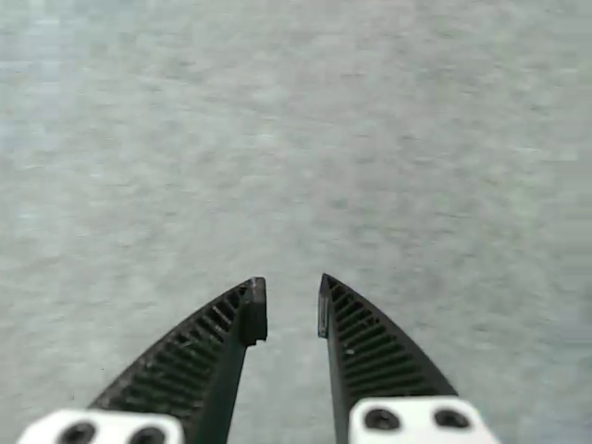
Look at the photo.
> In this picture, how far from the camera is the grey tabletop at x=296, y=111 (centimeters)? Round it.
28 cm
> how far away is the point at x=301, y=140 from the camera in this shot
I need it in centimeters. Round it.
28 cm
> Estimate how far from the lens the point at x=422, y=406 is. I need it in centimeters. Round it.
8 cm
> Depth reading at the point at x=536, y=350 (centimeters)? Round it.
26 cm
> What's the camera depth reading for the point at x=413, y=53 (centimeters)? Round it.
30 cm
